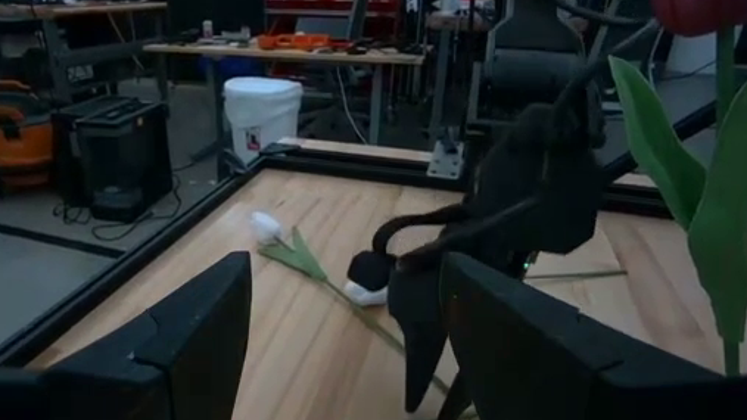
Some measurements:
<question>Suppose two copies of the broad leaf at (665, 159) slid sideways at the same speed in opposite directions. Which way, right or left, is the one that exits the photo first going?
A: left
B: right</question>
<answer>B</answer>
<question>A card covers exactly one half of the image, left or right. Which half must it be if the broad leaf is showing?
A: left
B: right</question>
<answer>A</answer>
